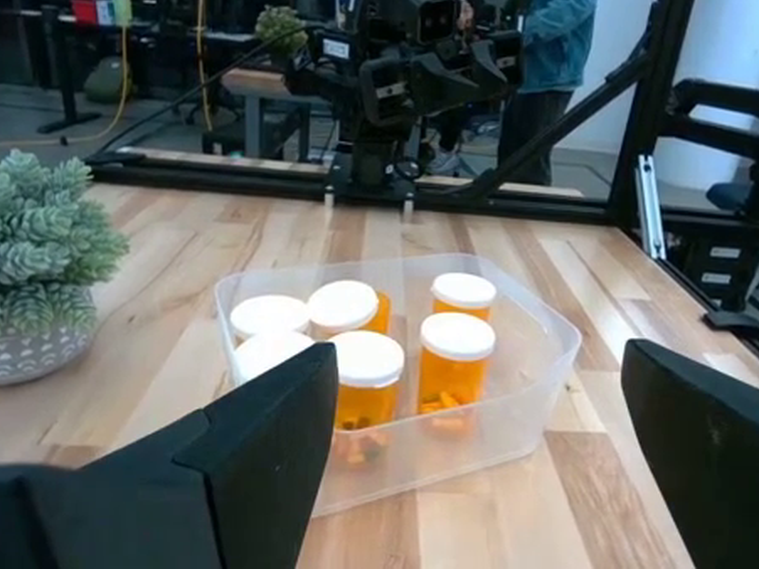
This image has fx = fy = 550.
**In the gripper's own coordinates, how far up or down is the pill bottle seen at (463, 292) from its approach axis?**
Down: 4 in.

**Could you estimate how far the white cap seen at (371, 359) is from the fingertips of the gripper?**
About 8 in.

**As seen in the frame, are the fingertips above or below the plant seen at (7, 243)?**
Below.

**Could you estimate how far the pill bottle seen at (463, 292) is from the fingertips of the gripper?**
About 11 in.

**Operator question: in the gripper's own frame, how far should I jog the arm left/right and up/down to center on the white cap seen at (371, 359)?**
Left: 2 in, then down: 4 in.

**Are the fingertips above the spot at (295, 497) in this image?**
Yes.

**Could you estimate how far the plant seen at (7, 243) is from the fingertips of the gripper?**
About 12 in.

